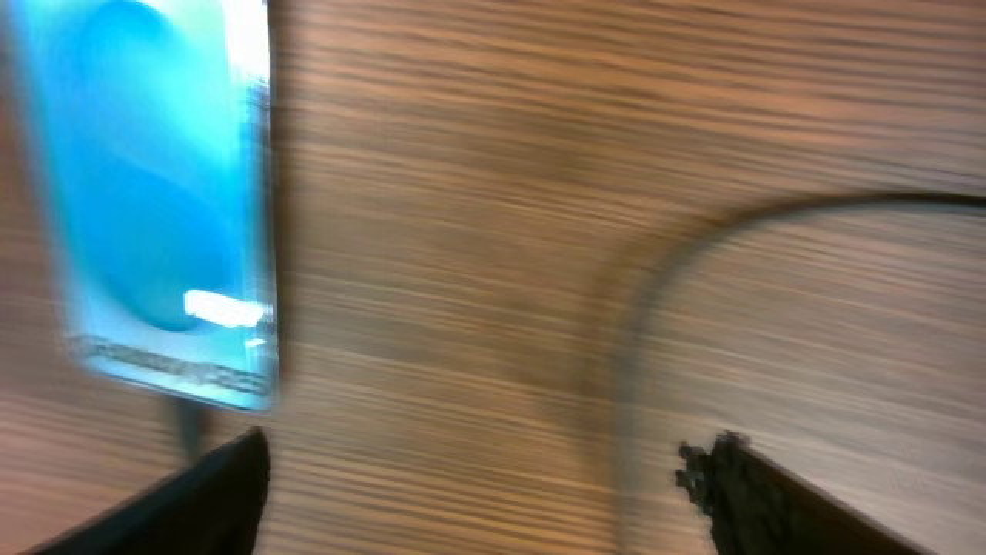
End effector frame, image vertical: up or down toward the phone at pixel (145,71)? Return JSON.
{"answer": "up"}
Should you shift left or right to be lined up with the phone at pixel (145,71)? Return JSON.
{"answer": "left"}
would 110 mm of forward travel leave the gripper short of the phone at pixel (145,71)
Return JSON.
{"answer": false}
